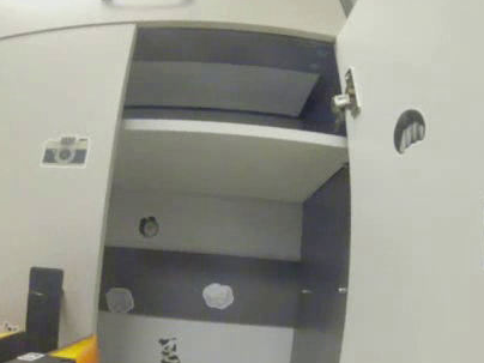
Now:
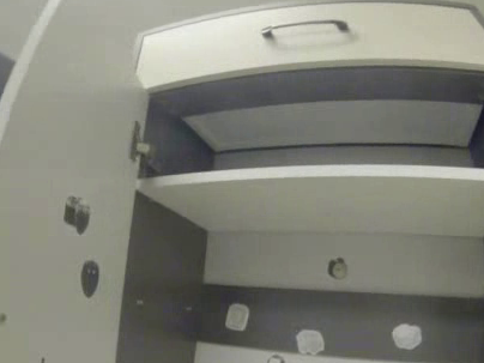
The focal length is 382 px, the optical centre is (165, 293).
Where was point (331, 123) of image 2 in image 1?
[156, 85]
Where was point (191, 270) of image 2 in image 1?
hidden
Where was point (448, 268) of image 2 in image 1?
[262, 230]
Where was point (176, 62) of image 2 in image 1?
[11, 19]
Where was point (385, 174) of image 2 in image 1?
[186, 130]
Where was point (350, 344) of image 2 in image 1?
[162, 303]
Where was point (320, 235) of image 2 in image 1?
[133, 193]
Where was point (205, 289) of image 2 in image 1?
hidden
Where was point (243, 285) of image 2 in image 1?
hidden
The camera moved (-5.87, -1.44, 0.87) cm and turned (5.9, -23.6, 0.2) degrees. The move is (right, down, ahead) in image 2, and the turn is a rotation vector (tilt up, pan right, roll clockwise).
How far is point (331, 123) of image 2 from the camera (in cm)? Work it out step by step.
In image 1: (156, 85)
Lens distortion: too large to triangulate
Depth ≈ 50.6 cm
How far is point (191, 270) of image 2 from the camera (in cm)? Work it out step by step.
In image 1: hidden, so can't triangulate
Depth ≈ 69.5 cm
